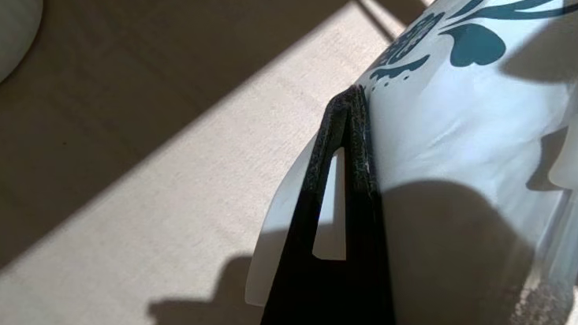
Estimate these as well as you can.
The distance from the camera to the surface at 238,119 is 19.8 cm.
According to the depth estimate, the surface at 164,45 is 20.7 cm from the camera.
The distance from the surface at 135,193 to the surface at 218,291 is 4.7 cm.
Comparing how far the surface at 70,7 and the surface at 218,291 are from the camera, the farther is the surface at 70,7.
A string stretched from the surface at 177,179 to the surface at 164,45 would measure 5.6 cm.
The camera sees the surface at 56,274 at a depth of 18.5 cm.
